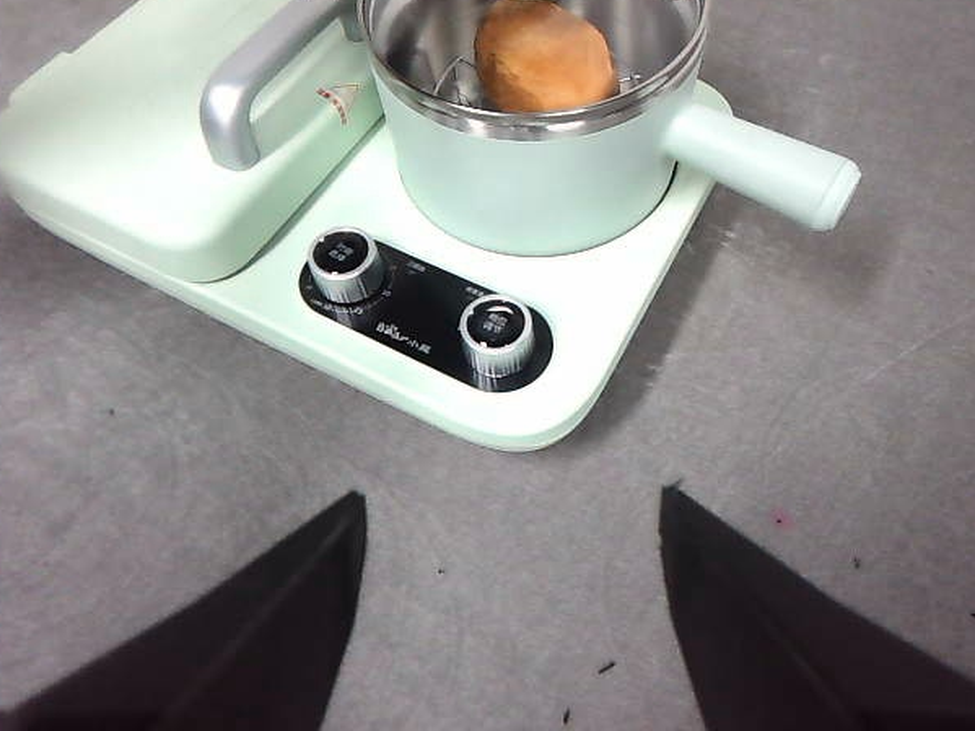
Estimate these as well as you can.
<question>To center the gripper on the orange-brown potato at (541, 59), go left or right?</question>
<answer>right</answer>
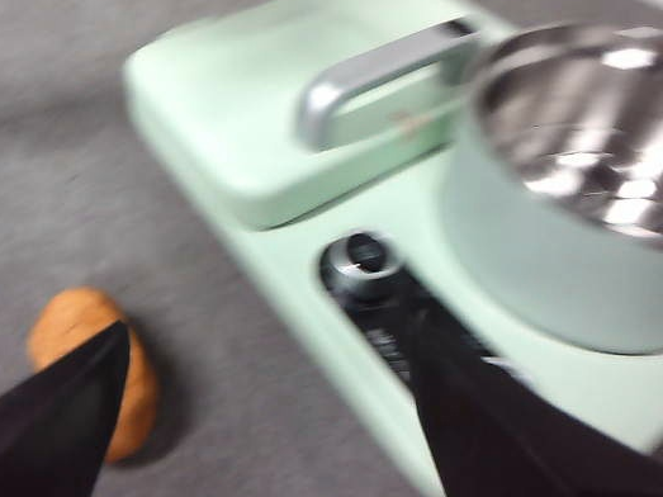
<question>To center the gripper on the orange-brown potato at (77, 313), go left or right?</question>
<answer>left</answer>
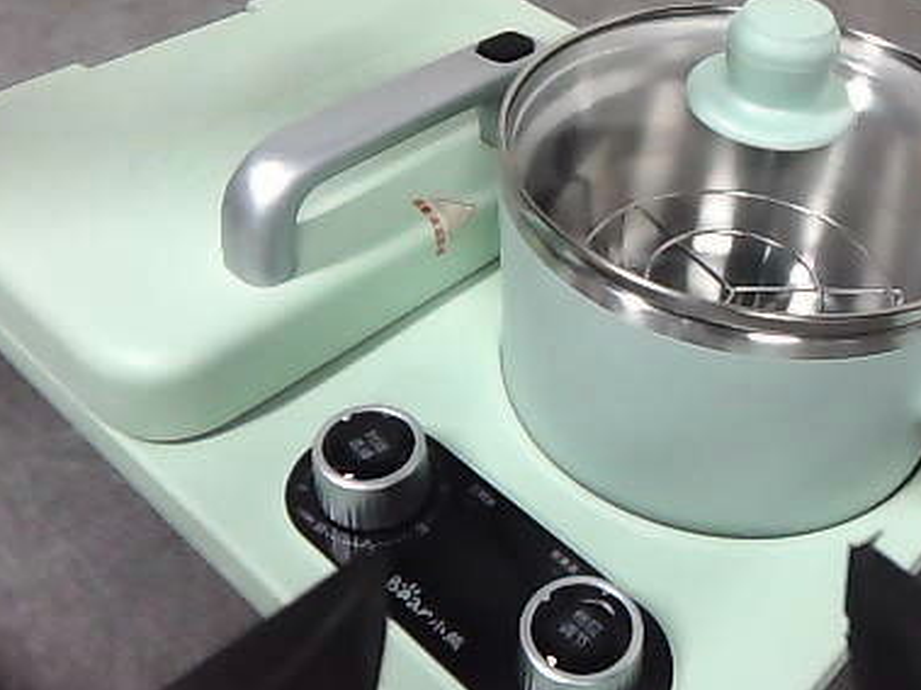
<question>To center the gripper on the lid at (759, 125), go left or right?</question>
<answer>right</answer>
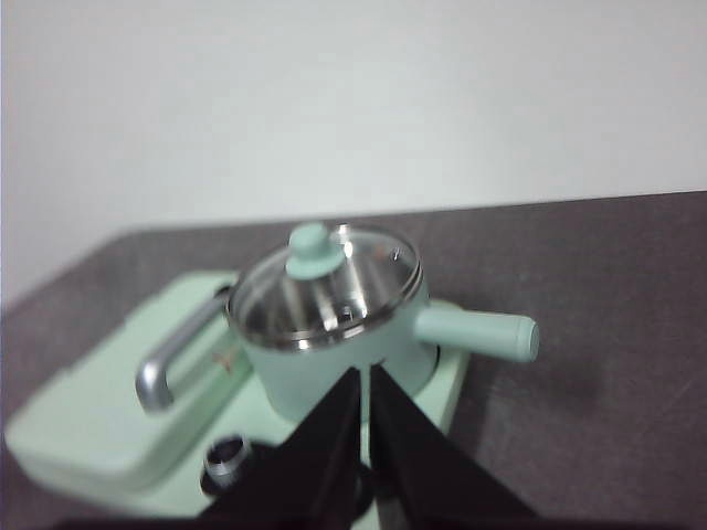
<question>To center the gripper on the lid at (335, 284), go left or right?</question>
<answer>left</answer>
